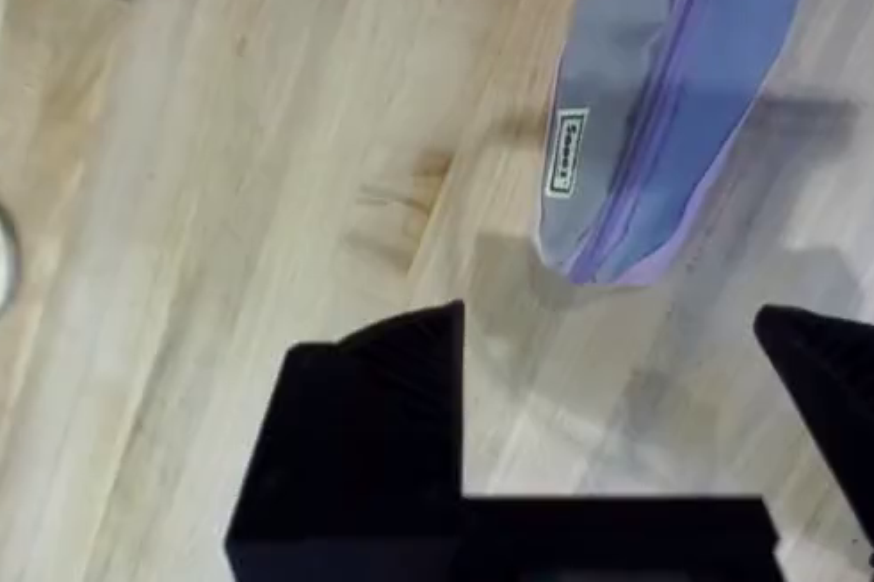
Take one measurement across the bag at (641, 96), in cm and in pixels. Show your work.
Actual size ≈ 8.1 cm
Edge pixels: (557, 72), (742, 125)
Size in the image = sqrt((742 - 557)^2 + (125 - 72)^2) = 192 px
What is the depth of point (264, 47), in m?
0.38
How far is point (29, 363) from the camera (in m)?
0.45
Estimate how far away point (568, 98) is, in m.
0.28
